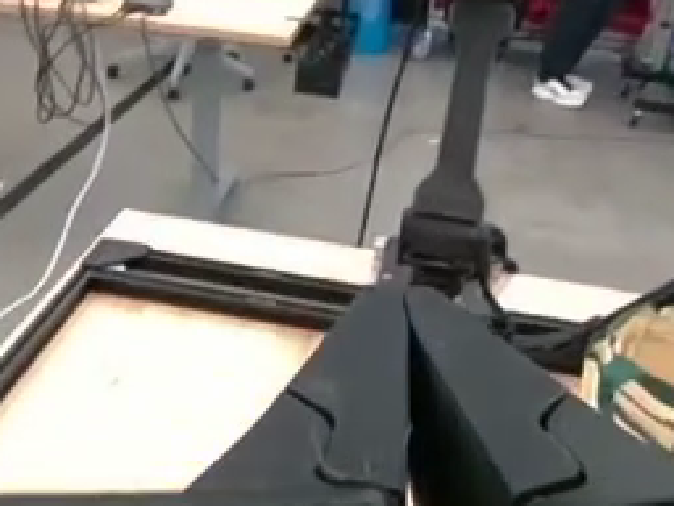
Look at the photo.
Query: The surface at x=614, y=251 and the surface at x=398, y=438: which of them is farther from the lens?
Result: The surface at x=614, y=251 is the farther one.
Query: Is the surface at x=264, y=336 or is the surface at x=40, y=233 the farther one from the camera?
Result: The farther one is the surface at x=40, y=233.
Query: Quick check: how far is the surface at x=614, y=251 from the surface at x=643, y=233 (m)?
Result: It comes to 0.24 m.
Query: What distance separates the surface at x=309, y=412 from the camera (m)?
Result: It's about 0.07 m away.
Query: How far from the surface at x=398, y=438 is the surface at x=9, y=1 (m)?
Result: It comes to 2.34 m.
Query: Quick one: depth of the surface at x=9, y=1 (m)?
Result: Its depth is about 2.14 m.
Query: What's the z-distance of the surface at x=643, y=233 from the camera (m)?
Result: I'd estimate 3.11 m.
